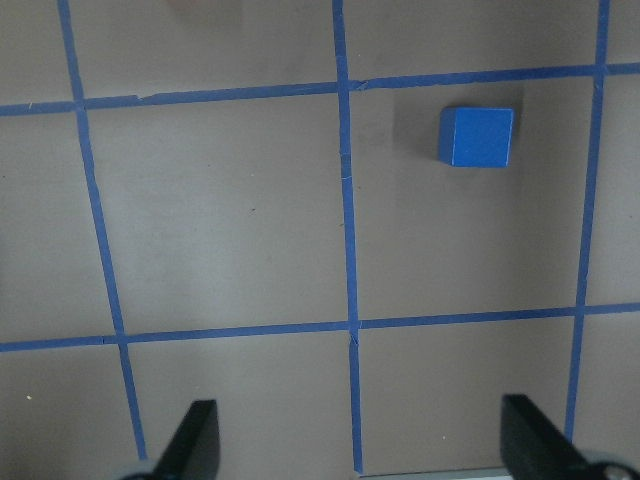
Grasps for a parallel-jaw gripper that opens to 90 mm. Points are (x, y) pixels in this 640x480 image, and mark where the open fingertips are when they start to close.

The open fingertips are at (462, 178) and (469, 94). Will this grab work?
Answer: Yes

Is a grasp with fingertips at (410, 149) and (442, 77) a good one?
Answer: No

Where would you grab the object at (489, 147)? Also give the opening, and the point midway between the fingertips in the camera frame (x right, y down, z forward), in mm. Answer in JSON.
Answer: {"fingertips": [[427, 154], [514, 117]], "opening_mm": 84, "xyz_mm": [132, -92, 422]}

